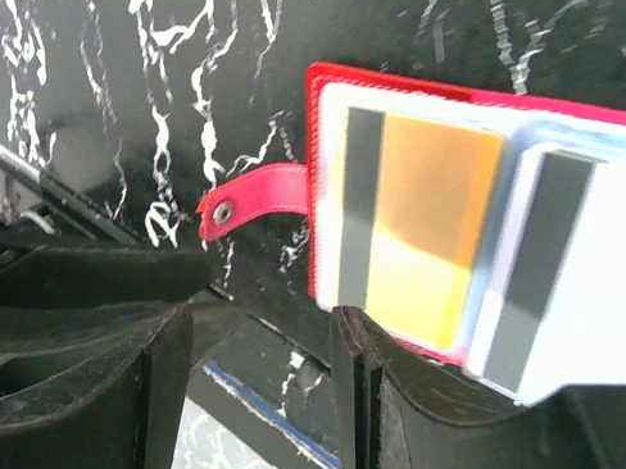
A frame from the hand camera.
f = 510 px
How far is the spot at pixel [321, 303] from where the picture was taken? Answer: 214 mm
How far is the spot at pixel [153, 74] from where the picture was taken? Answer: 234 mm
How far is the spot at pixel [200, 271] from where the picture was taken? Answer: 205 mm
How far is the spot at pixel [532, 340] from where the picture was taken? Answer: 164 mm
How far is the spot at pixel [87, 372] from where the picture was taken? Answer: 88 mm
